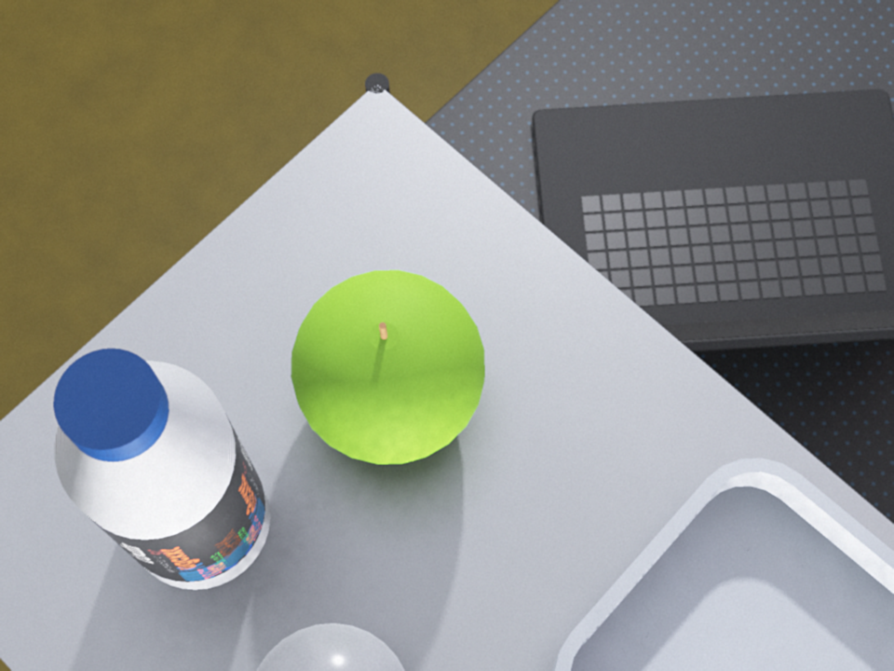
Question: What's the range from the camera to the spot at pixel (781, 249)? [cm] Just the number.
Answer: 126.3

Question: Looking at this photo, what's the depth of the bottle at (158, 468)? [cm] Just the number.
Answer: 40.9

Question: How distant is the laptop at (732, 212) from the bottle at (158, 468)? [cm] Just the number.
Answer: 94.5

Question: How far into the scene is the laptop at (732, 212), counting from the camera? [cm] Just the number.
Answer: 127.6

